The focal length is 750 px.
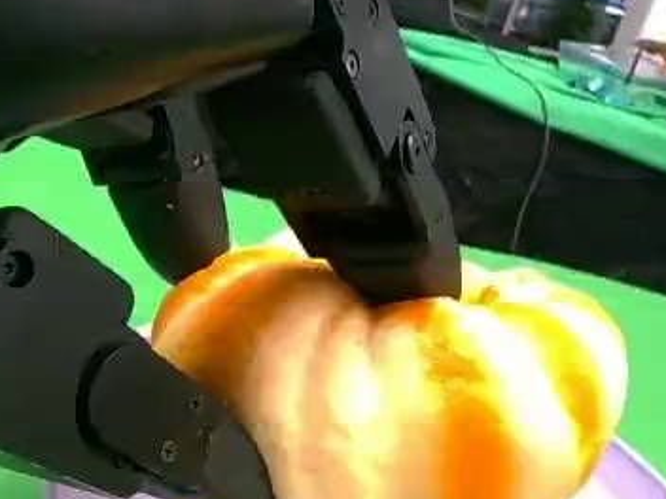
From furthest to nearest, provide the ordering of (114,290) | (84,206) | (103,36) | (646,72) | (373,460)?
(646,72) > (84,206) > (373,460) > (114,290) > (103,36)

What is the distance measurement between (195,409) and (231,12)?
0.197 ft

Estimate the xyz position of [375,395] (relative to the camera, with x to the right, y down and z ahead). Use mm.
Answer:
(7, 26, 131)

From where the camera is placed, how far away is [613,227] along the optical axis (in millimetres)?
846

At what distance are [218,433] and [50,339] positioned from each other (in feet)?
0.112

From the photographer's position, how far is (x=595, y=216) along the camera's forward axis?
84.3 cm

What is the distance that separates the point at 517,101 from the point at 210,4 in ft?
2.527

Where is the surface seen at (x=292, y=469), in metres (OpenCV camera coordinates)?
(-0.007, 0.038, 0.128)

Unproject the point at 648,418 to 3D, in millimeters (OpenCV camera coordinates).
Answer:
(143, 77, 338)

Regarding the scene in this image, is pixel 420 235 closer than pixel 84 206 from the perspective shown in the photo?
Yes

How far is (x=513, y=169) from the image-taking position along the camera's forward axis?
2.727 ft

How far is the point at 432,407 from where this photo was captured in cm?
13.0

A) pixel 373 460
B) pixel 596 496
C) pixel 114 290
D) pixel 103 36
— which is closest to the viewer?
pixel 103 36

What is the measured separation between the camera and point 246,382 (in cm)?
13.3

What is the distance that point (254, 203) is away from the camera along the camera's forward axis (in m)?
0.475

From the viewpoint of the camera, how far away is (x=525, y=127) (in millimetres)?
812

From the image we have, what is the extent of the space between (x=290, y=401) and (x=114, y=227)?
0.909ft

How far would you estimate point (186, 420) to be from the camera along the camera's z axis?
11.0 cm

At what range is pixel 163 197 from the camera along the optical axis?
155 mm

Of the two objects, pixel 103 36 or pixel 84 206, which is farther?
pixel 84 206

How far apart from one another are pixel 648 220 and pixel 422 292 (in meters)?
0.775

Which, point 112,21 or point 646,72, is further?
point 646,72

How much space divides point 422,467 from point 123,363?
5.7cm
